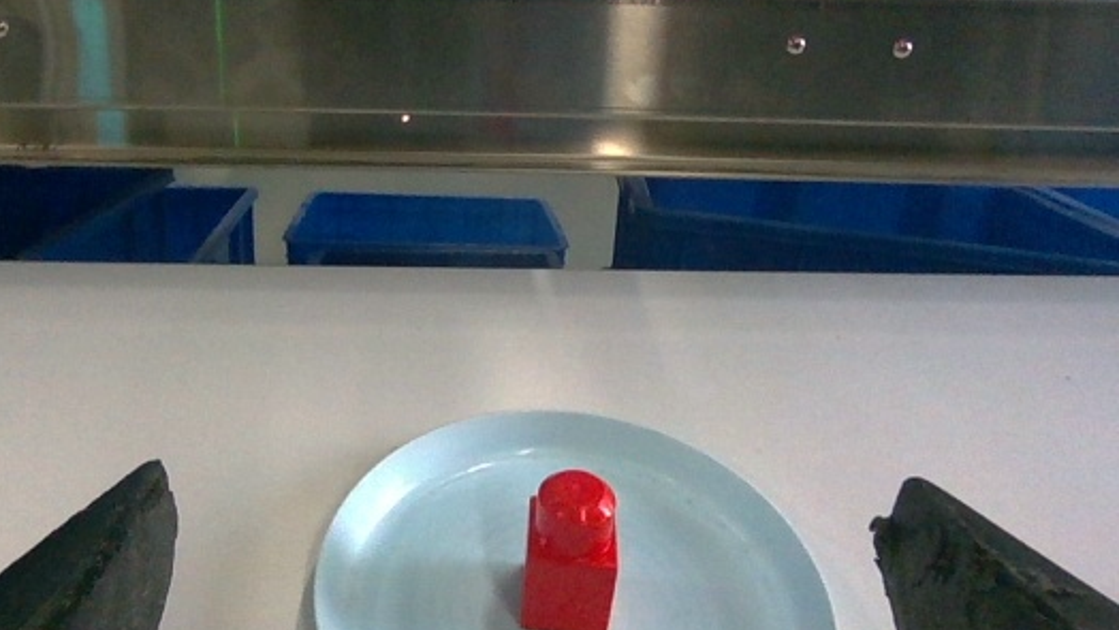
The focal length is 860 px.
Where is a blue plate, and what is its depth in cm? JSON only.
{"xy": [714, 628], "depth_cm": 30.7}
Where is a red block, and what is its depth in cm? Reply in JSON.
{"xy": [571, 554], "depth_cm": 29.0}
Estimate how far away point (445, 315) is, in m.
0.50
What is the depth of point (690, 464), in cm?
36.5
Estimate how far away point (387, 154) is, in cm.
46.6
